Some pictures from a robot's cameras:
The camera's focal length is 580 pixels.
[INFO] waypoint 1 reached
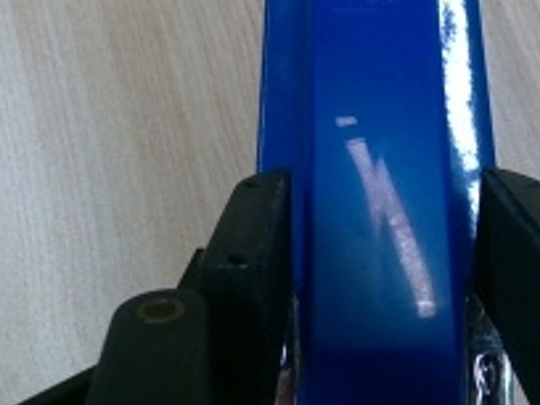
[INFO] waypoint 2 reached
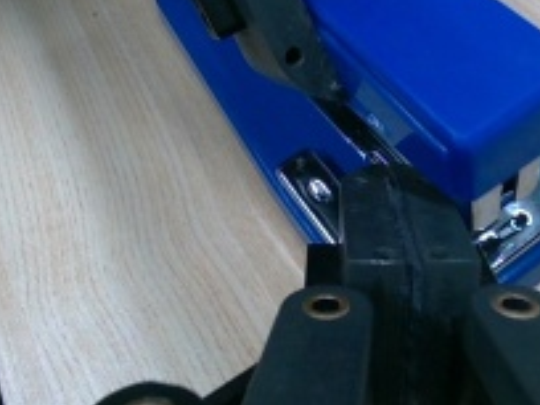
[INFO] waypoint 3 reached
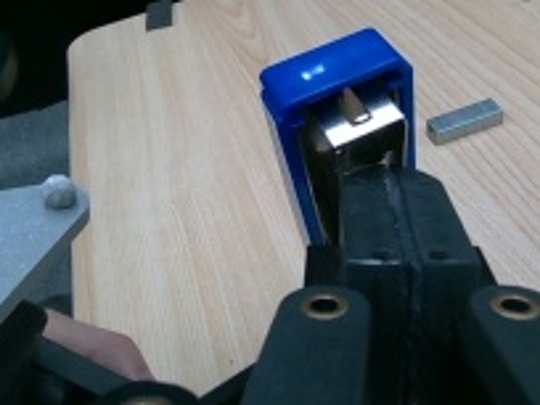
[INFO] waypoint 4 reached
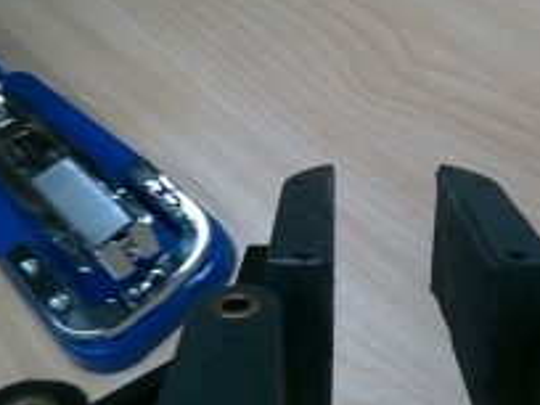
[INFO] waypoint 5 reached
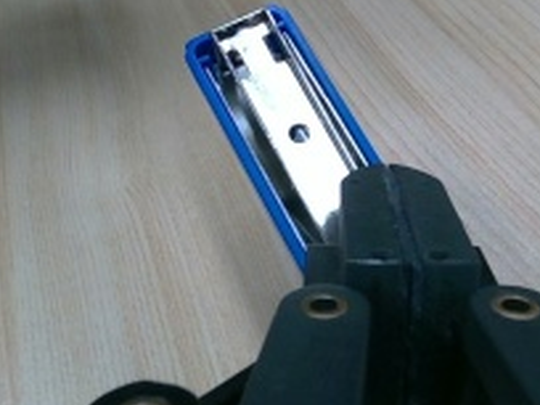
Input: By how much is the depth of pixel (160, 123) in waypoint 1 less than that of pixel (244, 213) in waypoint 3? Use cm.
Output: 12.7 cm.
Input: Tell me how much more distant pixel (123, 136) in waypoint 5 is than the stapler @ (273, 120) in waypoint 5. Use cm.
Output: 10.7 cm.
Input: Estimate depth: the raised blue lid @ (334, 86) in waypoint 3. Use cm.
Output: 10.6 cm.
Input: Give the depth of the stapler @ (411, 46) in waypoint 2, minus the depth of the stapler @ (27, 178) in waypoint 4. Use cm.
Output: -9.7 cm.
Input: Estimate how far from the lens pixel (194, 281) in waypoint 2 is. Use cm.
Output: 13.7 cm.
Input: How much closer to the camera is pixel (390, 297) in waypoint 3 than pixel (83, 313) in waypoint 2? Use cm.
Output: 6.1 cm.
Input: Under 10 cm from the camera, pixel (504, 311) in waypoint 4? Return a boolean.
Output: True
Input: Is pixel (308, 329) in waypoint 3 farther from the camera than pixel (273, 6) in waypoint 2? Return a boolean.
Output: False
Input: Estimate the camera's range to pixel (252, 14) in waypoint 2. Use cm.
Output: 8.9 cm.
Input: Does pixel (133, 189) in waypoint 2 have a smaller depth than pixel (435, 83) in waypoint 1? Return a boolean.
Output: False
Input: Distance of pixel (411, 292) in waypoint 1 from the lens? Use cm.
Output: 8.8 cm.
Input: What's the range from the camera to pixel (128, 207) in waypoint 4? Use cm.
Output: 16.9 cm.
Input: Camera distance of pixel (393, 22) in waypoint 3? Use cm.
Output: 36.9 cm.
